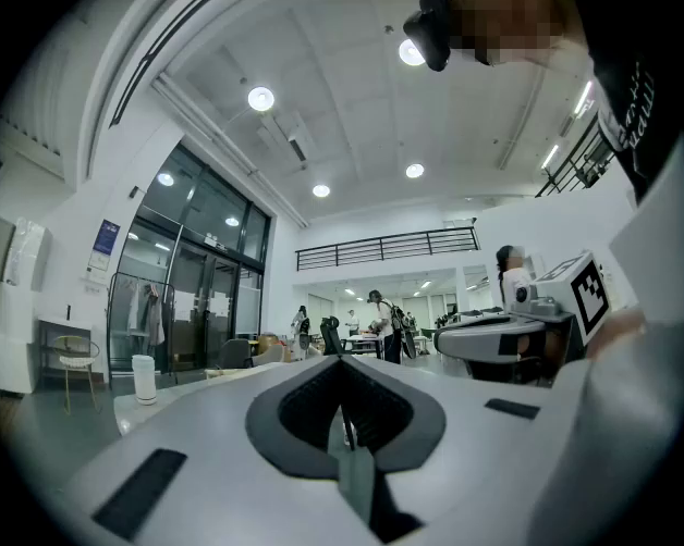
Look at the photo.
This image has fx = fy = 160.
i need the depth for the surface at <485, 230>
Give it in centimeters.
Close to 372.0 centimeters.
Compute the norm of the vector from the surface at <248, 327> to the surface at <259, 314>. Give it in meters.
Somewhere around 0.501 meters.
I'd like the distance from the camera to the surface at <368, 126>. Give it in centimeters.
327.4 centimeters, roughly.
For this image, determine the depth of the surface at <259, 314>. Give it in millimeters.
Close to 4250 millimeters.
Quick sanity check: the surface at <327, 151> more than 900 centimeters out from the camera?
no
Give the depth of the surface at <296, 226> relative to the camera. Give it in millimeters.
The camera is 6002 millimeters from the surface at <296, 226>.
